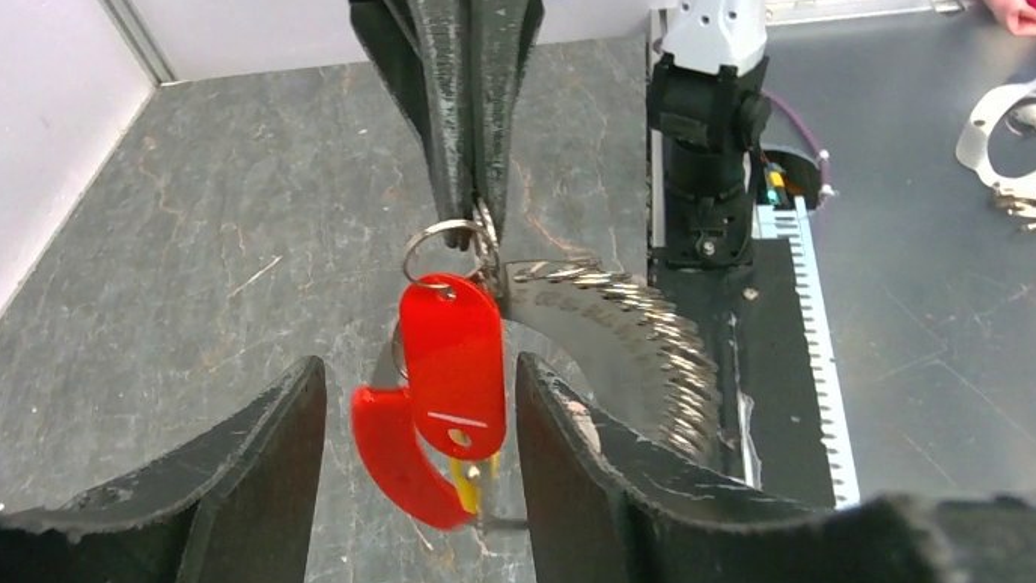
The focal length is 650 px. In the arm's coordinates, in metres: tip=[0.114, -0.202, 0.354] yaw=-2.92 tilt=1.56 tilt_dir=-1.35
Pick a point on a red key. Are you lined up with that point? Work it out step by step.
Red key: at (449, 402)
Going straight down, the gripper lands at: (417, 366)
Error right in the picture ~ 0.007 m
Error up in the picture ~ -0.010 m
Picture right, in the arm's axes = (cos(yaw), sin(yaw)) = (cos(-2.92), sin(-2.92)) = (-0.976, -0.220)
Picture up, in the arm's axes = (-sin(yaw), cos(yaw)) = (0.220, -0.976)
Move = error right * picture right + error up * picture up = 0.007 * (-0.976, -0.220) + (-0.010) * (0.220, -0.976) = (-0.009, 0.008) m
New position = tip + move = (0.114, -0.202) + (-0.009, 0.008) = (0.105, -0.194) m
Distance to move = sqrt((-0.009)**2 + 0.008**2) = 0.012 m
Lined up (within 0.02 m)? 0.012 < 0.02, so yes
